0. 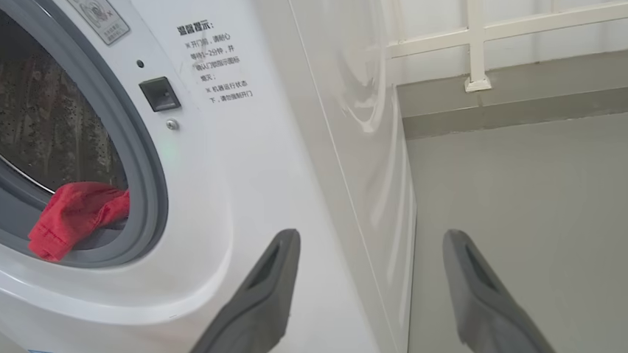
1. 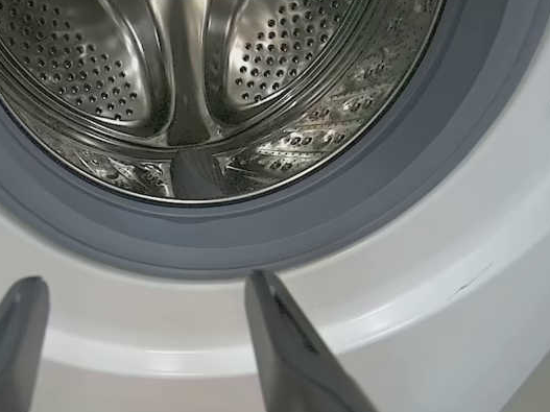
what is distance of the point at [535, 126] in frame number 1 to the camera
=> Roughly 331 millimetres.
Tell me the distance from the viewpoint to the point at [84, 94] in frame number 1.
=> Roughly 576 millimetres.
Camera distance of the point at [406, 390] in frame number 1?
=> Roughly 430 millimetres.
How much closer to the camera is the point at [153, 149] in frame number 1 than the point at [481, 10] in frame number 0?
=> 203 millimetres.
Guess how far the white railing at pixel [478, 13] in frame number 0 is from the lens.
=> Roughly 822 millimetres.
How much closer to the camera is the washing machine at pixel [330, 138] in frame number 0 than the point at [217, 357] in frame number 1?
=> 98 millimetres.
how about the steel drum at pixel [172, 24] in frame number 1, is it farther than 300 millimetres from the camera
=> Yes.
